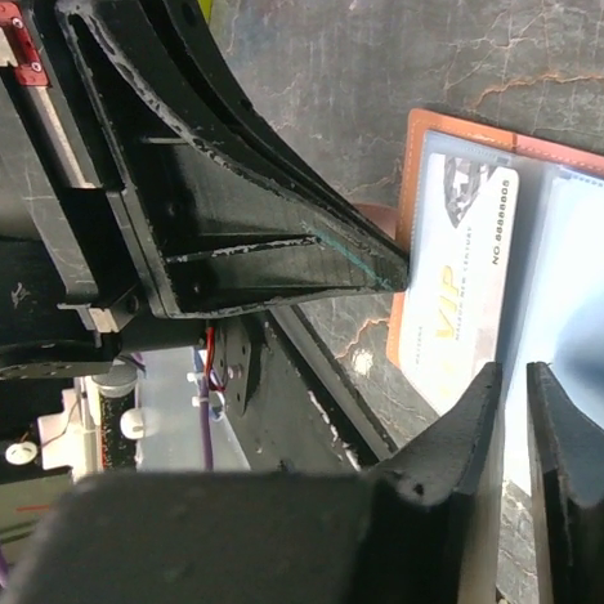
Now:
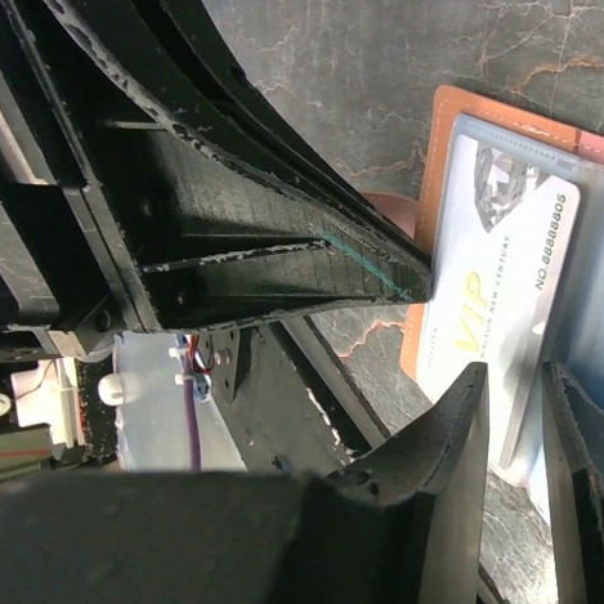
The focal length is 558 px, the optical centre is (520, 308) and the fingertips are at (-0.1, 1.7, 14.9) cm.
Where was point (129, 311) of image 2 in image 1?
[154, 296]
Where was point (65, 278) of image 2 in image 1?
[103, 271]
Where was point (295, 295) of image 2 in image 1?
[292, 286]
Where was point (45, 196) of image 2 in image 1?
[92, 198]
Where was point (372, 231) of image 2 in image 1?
[356, 228]
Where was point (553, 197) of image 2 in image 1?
[500, 184]
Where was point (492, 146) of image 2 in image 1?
[453, 155]
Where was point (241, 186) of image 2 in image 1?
[247, 191]
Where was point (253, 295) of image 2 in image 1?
[256, 287]
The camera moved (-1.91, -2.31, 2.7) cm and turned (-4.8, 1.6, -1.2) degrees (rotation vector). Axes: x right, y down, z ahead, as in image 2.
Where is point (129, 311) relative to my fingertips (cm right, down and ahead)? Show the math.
Same point in image 1: (154, 296)
Lens distortion: small
Without the rotation = (154, 296) rotated by (4.8, -1.6, 1.2) degrees = (130, 240)
Shift in y = 240 - 311 = -71 px
Pixels from centre = 240 - 308 = -68 px
Depth = (focal length * move down - pixels from centre * move ahead) / shift = (558 * (-2.31) - (-68) * 2.7) / (-71) = (-1288.98 - (-183.6)) / (-71) = -1105.38 / (-71) = 15.6 cm
Right of the camera ~ -11.1 cm
Down from the camera ~ 0.1 cm
From the fingertips = (right, down, depth) - fingertips = (-11.1, 0.1, 15.6) - (-0.1, 1.7, 14.9) = (-11.0, -1.6, 0.7) cm
Between the fingers? no
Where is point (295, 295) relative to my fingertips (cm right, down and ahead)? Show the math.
Same point in image 1: (292, 286)
Lens distortion: small
Without the rotation = (292, 286) rotated by (4.8, -1.6, 1.2) degrees = (273, 233)
Shift in y = 233 - 295 = -62 px
Pixels from centre = 233 - 308 = -75 px
Depth = (focal length * move down - pixels from centre * move ahead) / shift = (558 * (-2.31) - (-75) * 2.7) / (-62) = (-1288.98 - (-202.5)) / (-62) = -1086.48 / (-62) = 17.5 cm
Right of the camera = (x - centre x) * depth / focal length = (295 - 520) * 17.5 / 558 = -7.1 cm
Down from the camera = (y - centre y) * depth / focal length = (295 - 308) * 17.5 / 558 = -0.4 cm
From the fingertips = (right, down, depth) - fingertips = (-7.1, -0.4, 17.5) - (-0.1, 1.7, 14.9) = (-7.0, -2.1, 2.6) cm
Between the fingers? no
